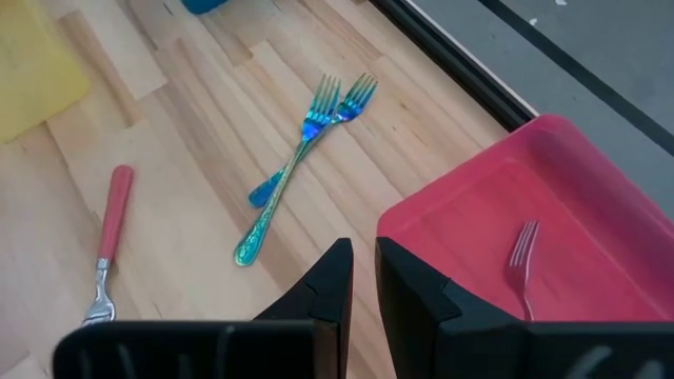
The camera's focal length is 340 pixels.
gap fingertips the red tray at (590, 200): 0.28m.
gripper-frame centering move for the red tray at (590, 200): Right 0.21m / down 0.05m.
